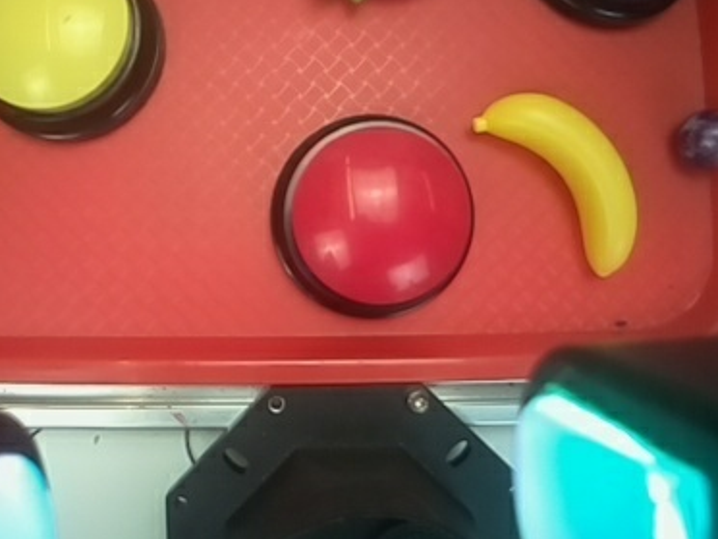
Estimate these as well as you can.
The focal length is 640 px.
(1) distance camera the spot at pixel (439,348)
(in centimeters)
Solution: 27.2 cm
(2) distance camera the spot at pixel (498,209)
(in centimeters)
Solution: 28.1 cm
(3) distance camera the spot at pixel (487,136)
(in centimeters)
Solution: 27.9 cm
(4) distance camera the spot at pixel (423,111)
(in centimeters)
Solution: 27.5 cm
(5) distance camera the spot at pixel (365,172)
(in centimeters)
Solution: 23.8 cm
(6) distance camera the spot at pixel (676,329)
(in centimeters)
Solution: 29.0 cm
